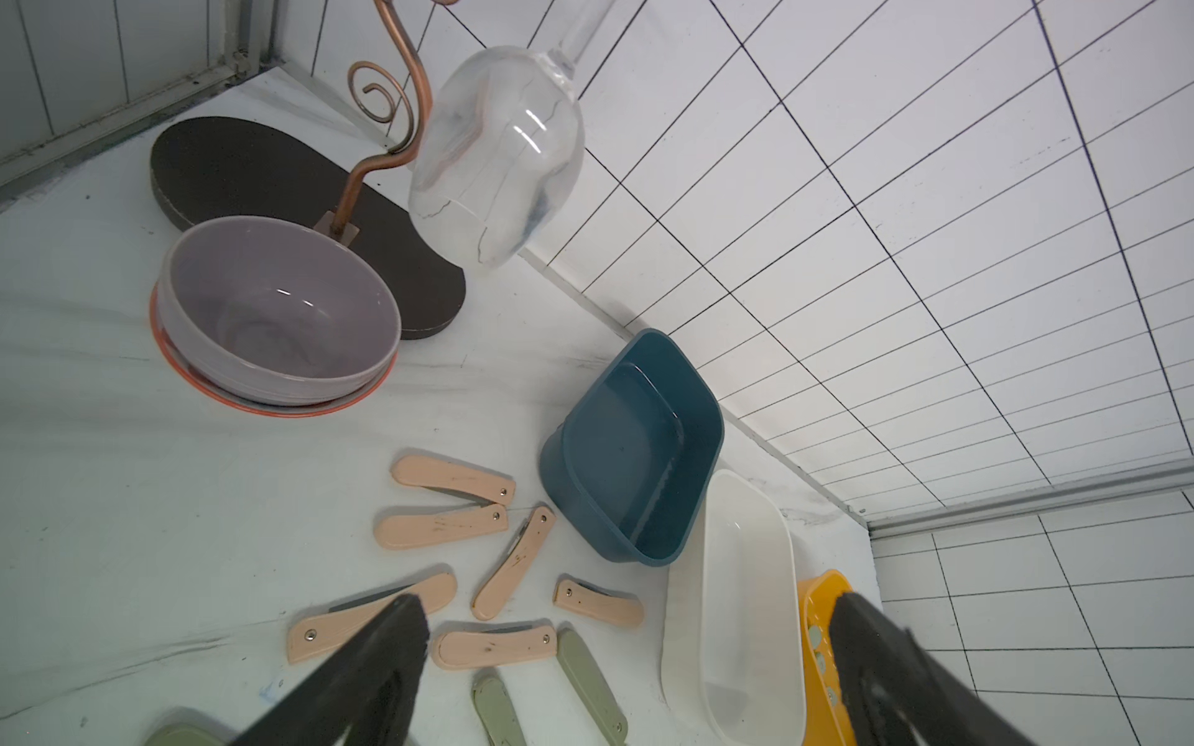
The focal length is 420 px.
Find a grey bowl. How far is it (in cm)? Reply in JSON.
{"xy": [275, 309], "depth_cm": 27.4}
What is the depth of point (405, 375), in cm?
35.2
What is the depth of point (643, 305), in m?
0.570
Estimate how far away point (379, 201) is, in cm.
37.7
